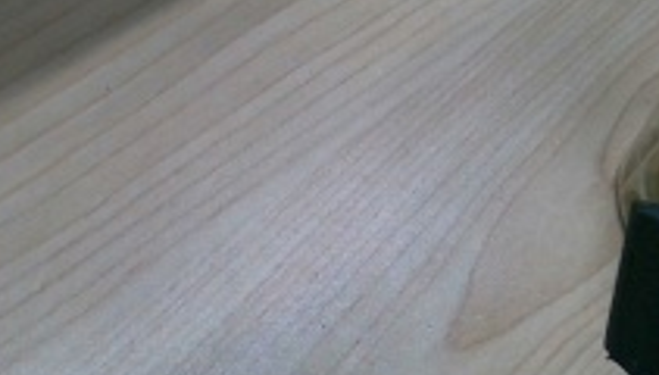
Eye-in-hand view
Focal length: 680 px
Tell me how far it is between point [538, 282] and point [651, 239].
(a) 9.2 cm (b) 5.0 cm

b

Tell me how far it is between point [235, 198] and point [563, 235].
(a) 6.7 cm (b) 3.5 cm

a

Tell me how far it is between point [485, 123] and point [520, 373].
(a) 2.5 cm (b) 5.5 cm

b

the depth at point [538, 282]?
(a) 4.0 cm (b) 7.5 cm (c) 14.0 cm

c

Tell me the distance from the viewpoint to point [235, 198].
(a) 14.1 cm (b) 29.9 cm

a

Estimate the extra distance from the camera to point [520, 373] compared with point [651, 239].
(a) 3.9 cm (b) 8.5 cm

a

